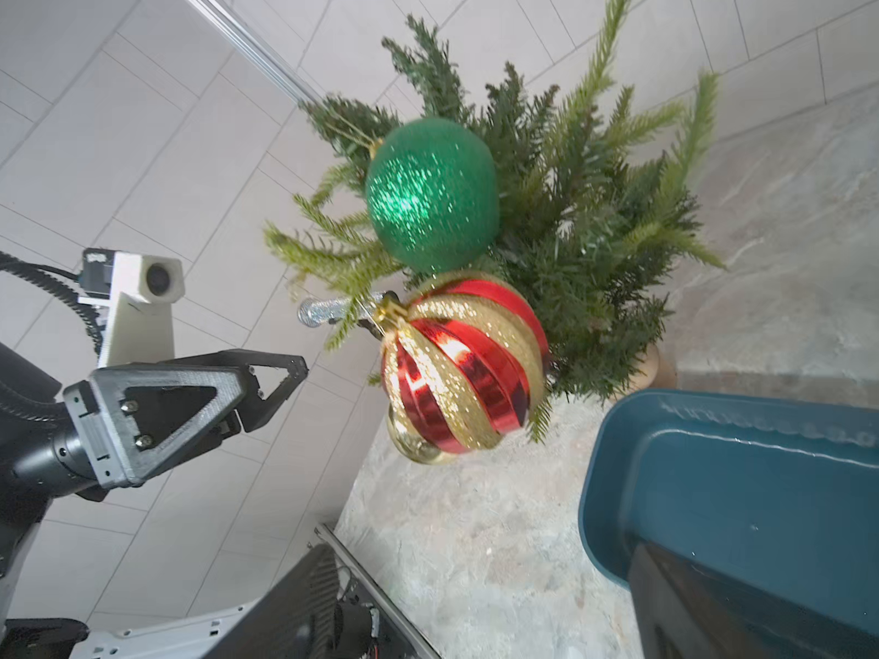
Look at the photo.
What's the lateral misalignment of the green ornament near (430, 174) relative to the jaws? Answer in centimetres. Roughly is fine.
2 cm left
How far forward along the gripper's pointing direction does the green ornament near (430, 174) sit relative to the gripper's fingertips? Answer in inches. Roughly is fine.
Around 3 in
